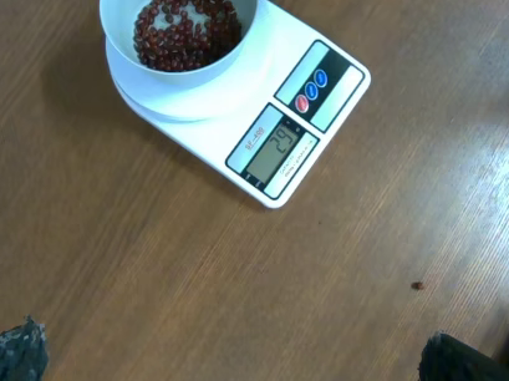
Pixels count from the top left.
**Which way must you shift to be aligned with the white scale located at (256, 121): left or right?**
right

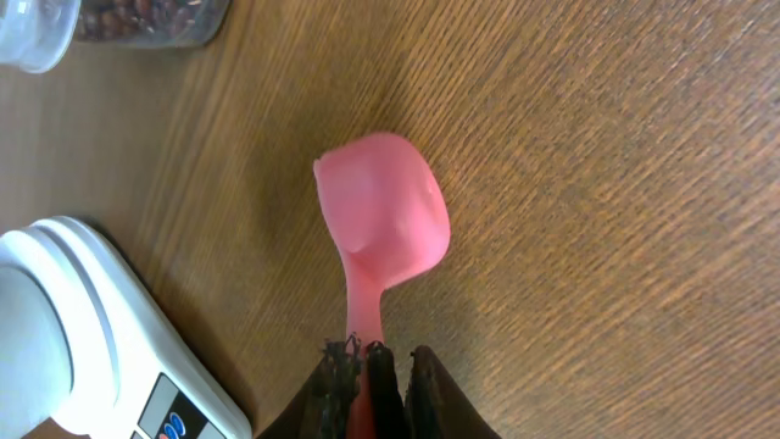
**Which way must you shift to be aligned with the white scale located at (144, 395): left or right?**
left

